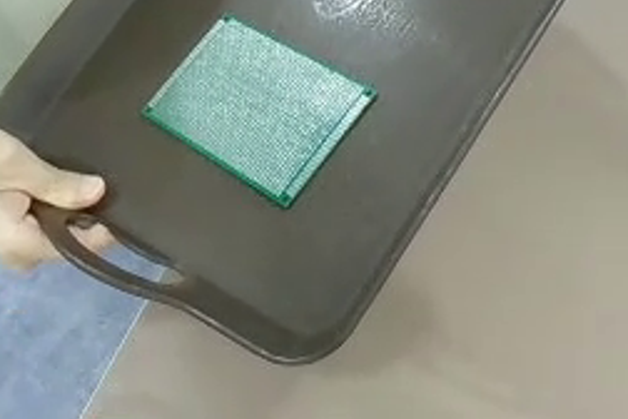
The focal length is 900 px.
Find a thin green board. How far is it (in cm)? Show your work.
Location: (250, 103)
Edge pixels: (220, 164), (294, 51)
Size in the image = sqrt((294 - 220)**2 + (164 - 51)**2) = 135 px
True size ~ 8.1 cm
Distance from the camera = focal length * true size / size in the image = 900 * 8.1 / 135 = 54.0 cm
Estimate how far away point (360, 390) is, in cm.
61.4
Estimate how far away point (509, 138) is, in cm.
66.5
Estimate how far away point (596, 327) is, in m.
0.599
